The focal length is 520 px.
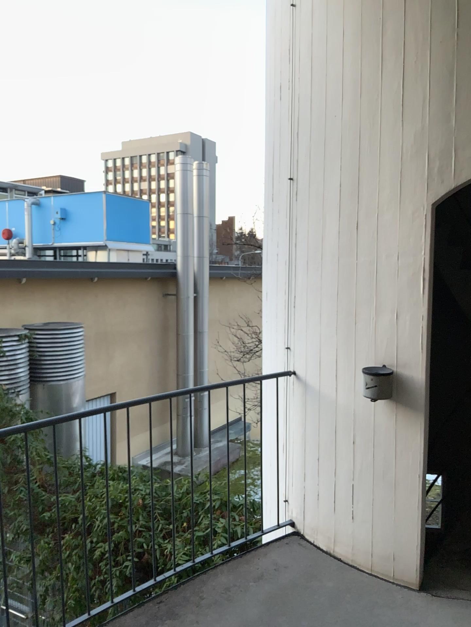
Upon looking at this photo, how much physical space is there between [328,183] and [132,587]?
2.37 m

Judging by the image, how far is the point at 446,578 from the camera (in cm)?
288

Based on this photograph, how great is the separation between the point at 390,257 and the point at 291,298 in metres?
0.78

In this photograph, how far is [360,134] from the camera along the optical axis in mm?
2793

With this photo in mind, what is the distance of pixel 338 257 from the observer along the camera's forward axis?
2936mm

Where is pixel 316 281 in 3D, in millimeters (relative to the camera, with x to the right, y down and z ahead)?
(482, -147, 3084)

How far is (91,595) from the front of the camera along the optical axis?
2.46 m

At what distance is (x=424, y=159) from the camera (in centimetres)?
259

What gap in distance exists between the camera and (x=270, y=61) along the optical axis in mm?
3459

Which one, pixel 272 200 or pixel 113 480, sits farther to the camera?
pixel 272 200

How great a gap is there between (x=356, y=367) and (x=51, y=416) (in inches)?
62.5

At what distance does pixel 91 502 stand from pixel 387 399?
5.09ft

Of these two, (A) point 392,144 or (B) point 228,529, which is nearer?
(A) point 392,144

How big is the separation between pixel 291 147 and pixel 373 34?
783 mm

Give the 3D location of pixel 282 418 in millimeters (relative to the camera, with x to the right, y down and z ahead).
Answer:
(308, 727, 3395)

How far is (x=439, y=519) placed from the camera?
3.55 meters

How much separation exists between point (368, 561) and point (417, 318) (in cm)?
136

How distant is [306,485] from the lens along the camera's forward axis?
125 inches

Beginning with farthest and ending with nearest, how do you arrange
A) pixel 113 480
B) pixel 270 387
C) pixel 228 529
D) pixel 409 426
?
pixel 270 387 → pixel 228 529 → pixel 409 426 → pixel 113 480

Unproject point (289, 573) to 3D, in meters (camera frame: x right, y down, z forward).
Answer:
(0.30, 1.45, 2.85)

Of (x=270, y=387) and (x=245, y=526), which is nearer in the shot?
(x=245, y=526)

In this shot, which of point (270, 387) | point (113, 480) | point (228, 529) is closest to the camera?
point (113, 480)

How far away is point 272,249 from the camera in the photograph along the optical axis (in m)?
3.60
